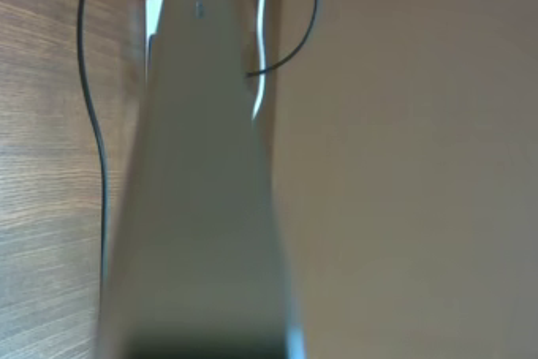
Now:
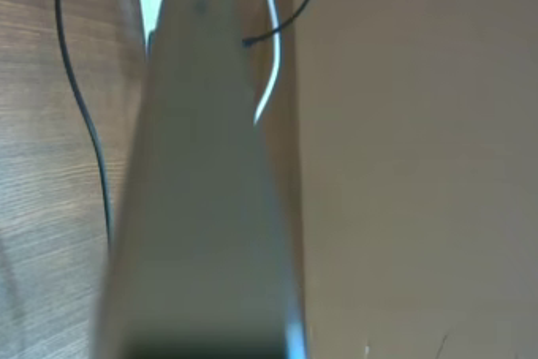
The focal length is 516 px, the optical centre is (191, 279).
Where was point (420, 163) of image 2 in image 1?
[380, 203]
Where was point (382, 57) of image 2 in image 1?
[355, 102]
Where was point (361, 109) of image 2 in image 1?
[332, 147]
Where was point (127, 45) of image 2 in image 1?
[130, 63]
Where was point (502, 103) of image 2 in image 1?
[457, 158]
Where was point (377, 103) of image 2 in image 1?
[346, 143]
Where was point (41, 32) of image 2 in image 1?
[56, 42]
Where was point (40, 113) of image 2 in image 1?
[46, 116]
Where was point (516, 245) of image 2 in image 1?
[458, 288]
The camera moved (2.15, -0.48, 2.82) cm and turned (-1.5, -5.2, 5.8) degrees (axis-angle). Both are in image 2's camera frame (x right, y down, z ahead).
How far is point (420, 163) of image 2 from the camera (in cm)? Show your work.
Match in image 1: (380, 203)
Lens distortion: small
Corrected for the turn = (380, 203) rotated by (1.5, 5.2, -5.8) degrees = (426, 164)
Shift in x = 426 - 420 = 6 px, too small to triangulate
Depth by eye ~ 76.2 cm
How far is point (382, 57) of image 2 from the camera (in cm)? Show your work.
Match in image 1: (355, 102)
Lens distortion: small
Corrected for the turn = (355, 102) rotated by (1.5, 5.2, -5.8) degrees = (390, 62)
Shift in x = 390 - 382 = 8 px, too small to triangulate
Depth by eye ~ 74.3 cm
